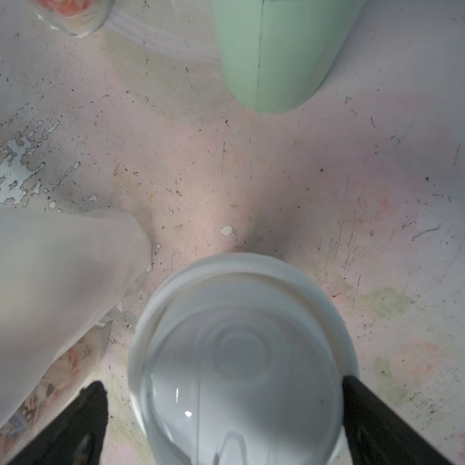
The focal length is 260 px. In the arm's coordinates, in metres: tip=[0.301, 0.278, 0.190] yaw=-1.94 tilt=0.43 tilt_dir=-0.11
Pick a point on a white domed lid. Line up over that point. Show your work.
White domed lid: pixel (240, 362)
Spot straight below the gripper: (218, 390)
Gap right in the image ≈ 0.008 m
Gap up in the image ≈ 0.014 m
Image right, in the arm's axes = (cos(yaw), sin(yaw)) = (cos(-1.94), sin(-1.94)) = (-0.361, -0.933)
Image up, in the arm's axes = (-sin(yaw), cos(yaw)) = (0.933, -0.361)
Move = gap right · image right + gap up · image up = 0.008 · (-0.361, -0.933) + 0.014 · (0.933, -0.361) = (0.010, -0.013) m
Target = tip + move = (0.301, 0.278) + (0.010, -0.013) = (0.311, 0.265) m
Distance to move = √(0.010² + (-0.013)²) = 0.016 m
Lined up before the move (within 0.02 m)? 0.016 < 0.02, so yes
